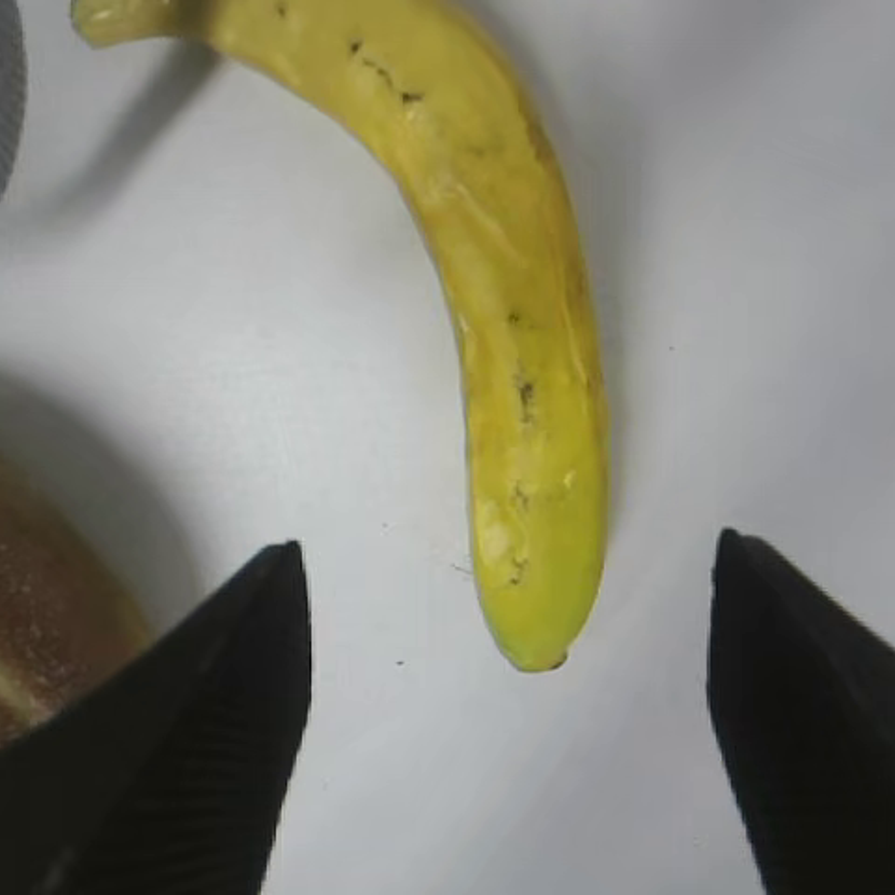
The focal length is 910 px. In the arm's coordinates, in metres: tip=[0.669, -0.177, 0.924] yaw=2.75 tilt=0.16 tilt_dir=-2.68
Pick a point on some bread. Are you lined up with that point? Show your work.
Bread: at (27, 623)
Spot straight below the gripper: (459, 405)
Offset right in the picture ~ -0.091 m
Offset up in the picture ~ -0.039 m
Picture right, in the arm's axes = (cos(yaw), sin(yaw)) = (cos(2.75), sin(2.75)) = (-0.924, 0.382)
Picture up, in the arm's axes = (-sin(yaw), cos(yaw)) = (-0.382, -0.924)
Move = offset right * picture right + offset up * picture up = -0.091 * (-0.924, 0.382) + (-0.039) * (-0.382, -0.924) = (0.099, 0.001) m
New position = tip + move = (0.669, -0.177) + (0.099, 0.001) = (0.768, -0.176) m
Length of the move = sqrt(0.099**2 + 0.001**2) = 0.099 m
Lined up (within 0.02 m)? 0.099 >= 0.02, so no
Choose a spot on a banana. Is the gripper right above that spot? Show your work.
Banana: at (413, 79)
Spot straight below the gripper: (459, 405)
Offset right in the picture ~ -0.009 m
Offset up in the picture ~ 0.069 m
Picture right, in the arm's axes = (cos(yaw), sin(yaw)) = (cos(2.75), sin(2.75)) = (-0.924, 0.382)
Picture up, in the arm's axes = (-sin(yaw), cos(yaw)) = (-0.382, -0.924)
Move = offset right * picture right + offset up * picture up = -0.009 * (-0.924, 0.382) + 0.069 * (-0.382, -0.924) = (-0.018, -0.067) m
New position = tip + move = (0.669, -0.177) + (-0.018, -0.067) = (0.651, -0.244) m
Length of the move = sqrt((-0.018)**2 + (-0.067)**2) = 0.069 m
Lined up (within 0.02 m)? 0.069 >= 0.02, so no
